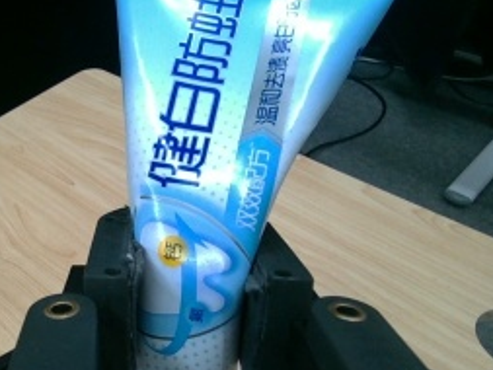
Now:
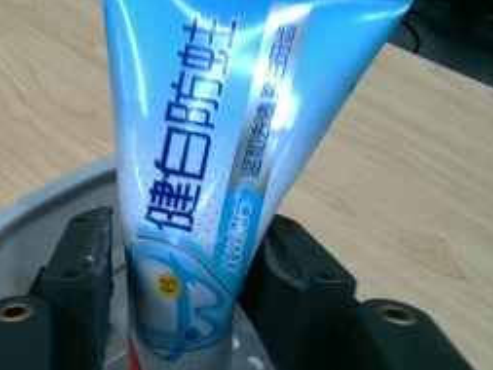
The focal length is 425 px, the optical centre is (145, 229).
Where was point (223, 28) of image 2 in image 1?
moved
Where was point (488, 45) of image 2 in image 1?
[449, 103]
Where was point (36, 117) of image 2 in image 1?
[24, 259]
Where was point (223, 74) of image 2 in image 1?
moved
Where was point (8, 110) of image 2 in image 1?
[0, 253]
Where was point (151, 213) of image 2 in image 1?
moved
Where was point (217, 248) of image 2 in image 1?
moved
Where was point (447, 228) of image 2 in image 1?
hidden
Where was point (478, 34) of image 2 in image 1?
[439, 93]
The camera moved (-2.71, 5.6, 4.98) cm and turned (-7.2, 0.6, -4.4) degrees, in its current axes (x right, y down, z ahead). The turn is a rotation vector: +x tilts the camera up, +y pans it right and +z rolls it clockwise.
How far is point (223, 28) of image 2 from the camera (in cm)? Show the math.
Match in image 1: it moved, so can't triangulate
Depth ~ 6.3 cm
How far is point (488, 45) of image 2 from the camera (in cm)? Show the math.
Match in image 1: (449, 103)
Lens distortion: small
Without the rotation = (449, 103) rotated by (7.2, -0.6, 4.4) degrees = (466, 69)
Shift in y = 69 - 45 = 24 px
Pixels from centre = 69 - 229 = -160 px
Depth = (focal length * move down - pixels from centre * move ahead) / shift = (425 * 5.6 - (-160) * 4.98) / 24 = (2380 - (-796.8)) / 24 = 3176.8 / 24 = 132.4 cm
